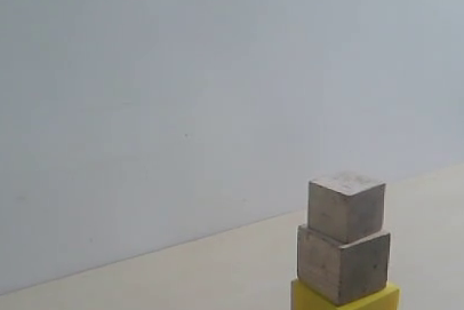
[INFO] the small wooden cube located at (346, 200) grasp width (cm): 5.3
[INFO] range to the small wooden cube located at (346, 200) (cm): 39.1
